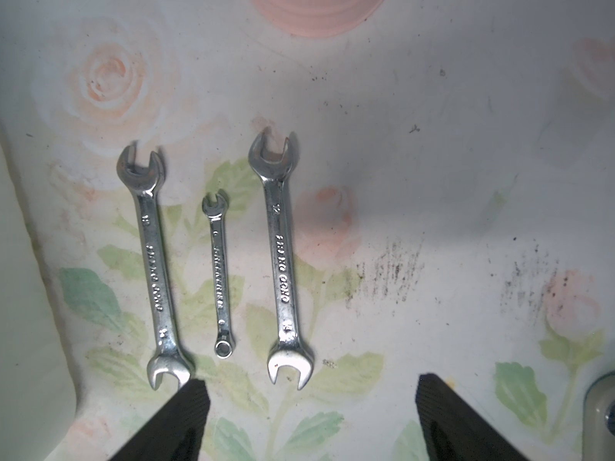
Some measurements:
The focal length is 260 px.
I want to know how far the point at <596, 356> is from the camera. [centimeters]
16.5
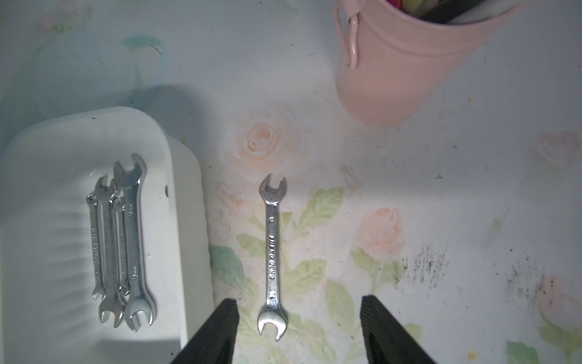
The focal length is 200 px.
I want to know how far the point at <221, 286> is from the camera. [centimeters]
21.6
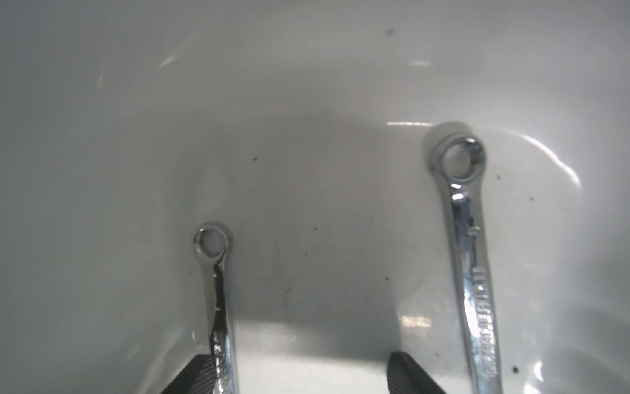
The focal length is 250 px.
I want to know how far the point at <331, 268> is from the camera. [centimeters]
8.4
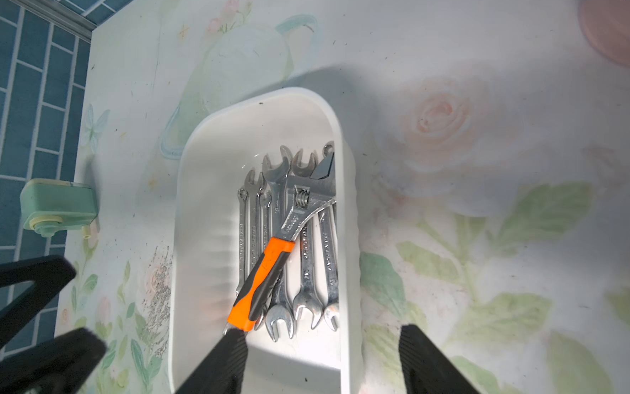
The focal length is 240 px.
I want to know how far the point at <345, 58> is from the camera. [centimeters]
23.3
